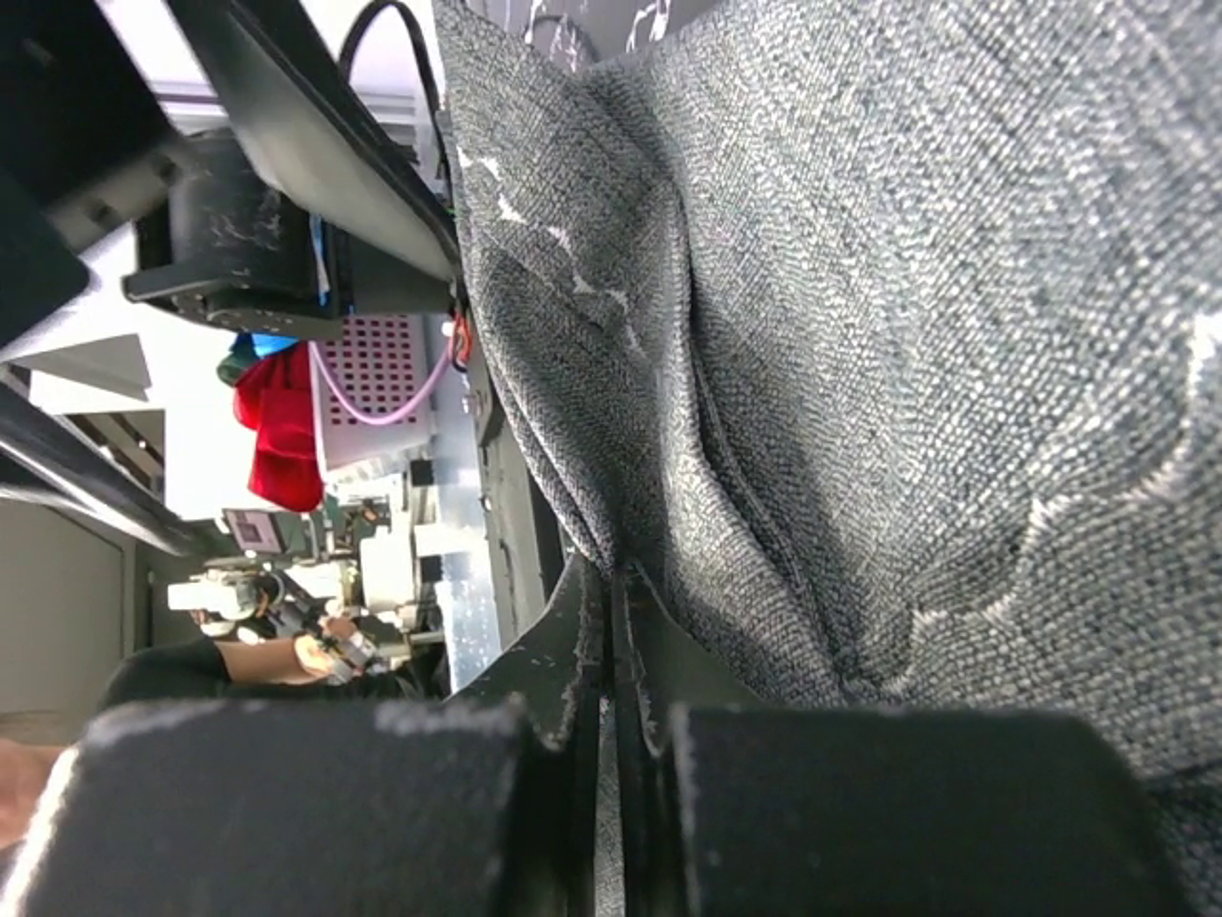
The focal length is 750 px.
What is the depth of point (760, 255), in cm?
11.5
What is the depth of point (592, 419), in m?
0.138
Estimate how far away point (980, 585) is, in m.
0.079
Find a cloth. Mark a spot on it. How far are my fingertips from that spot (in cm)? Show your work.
Where the fingertips would meet: at (609, 564), depth: about 14.9 cm
Cloth: at (273, 402), depth: about 66.2 cm
Ahead = object depth - fingertip depth = 66.2 - 14.9 = 51.3 cm
Right of the fingertips: about -30.5 cm
Down from the fingertips: about -7.7 cm
Total distance = sqrt(ahead^2 + right^2 + down^2) = sqrt(51.3^2 + (-30.5)^2 + (-7.7)^2) = 60.2 cm
